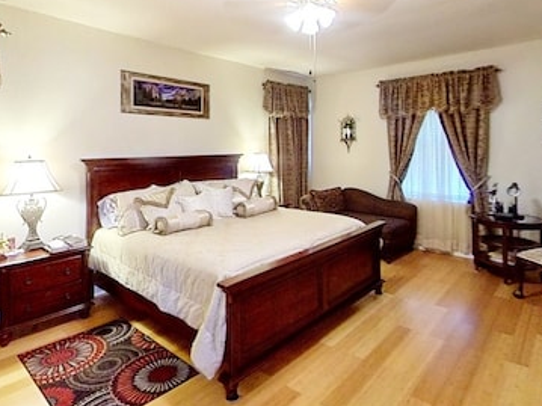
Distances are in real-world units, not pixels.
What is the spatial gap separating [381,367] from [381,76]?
3832 mm

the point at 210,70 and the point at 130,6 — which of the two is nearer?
the point at 130,6

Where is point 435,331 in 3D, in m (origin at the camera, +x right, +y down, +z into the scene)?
(1.21, 0.93, 2.88)

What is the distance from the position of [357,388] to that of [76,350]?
1.87 meters

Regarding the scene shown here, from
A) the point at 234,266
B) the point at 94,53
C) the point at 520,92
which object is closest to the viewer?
the point at 234,266

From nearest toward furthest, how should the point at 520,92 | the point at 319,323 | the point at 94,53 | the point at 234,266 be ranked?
the point at 234,266
the point at 319,323
the point at 94,53
the point at 520,92

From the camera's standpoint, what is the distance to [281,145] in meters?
5.24

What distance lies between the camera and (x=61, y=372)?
248cm

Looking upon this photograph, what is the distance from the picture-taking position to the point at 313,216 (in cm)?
370

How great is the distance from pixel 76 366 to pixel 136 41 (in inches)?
112

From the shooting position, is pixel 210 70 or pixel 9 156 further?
pixel 210 70

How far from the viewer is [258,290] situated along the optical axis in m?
2.32

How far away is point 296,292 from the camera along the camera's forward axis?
2609 millimetres

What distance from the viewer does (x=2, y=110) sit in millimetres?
2919

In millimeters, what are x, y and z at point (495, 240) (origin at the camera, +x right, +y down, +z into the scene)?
(2373, 385, 4059)

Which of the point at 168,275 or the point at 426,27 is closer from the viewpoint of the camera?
the point at 168,275

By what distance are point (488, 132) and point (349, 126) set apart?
1778mm

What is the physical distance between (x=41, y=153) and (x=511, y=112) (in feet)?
15.3

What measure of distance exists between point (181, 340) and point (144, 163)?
1777 mm

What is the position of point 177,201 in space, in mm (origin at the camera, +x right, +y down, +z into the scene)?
(-845, -24, 3501)

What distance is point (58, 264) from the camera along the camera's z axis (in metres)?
2.97

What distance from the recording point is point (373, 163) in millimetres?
5290

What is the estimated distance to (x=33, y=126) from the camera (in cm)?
310
